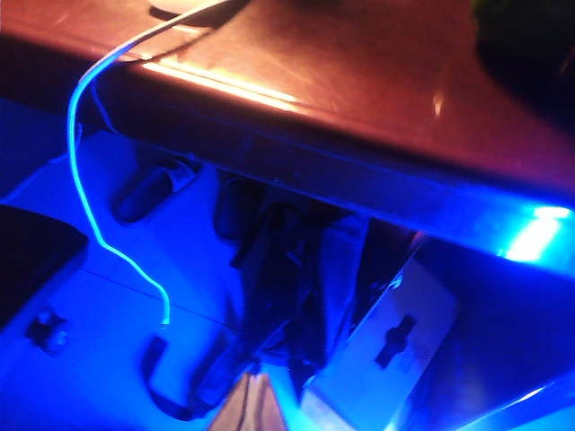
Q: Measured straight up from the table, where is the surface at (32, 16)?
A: Its height is 0 inches.
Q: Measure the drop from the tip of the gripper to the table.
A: The tips are 2 inches up.
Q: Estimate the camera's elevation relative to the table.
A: It's 6 inches up.
